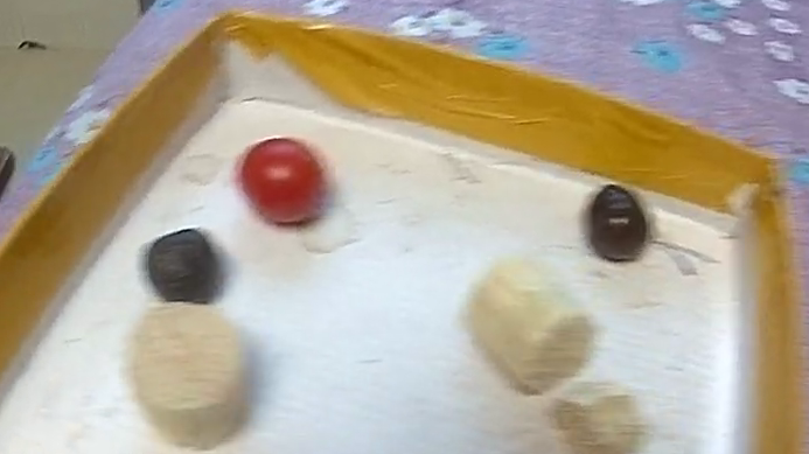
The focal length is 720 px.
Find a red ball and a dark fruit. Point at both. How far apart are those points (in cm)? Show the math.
Red ball: pixel (281, 177), depth ≈ 23.6 cm
Dark fruit: pixel (612, 224), depth ≈ 24.5 cm
Offset in the image plane ≈ 11.5 cm
Depth offset = 24.5 − 23.6 = 0.9 cm
Distance = √(offset in the image plane² + depth offset²) = √(11.5² + 0.9²) = 11.5 cm
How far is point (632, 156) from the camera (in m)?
0.263
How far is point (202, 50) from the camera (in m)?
0.260
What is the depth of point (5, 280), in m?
0.186
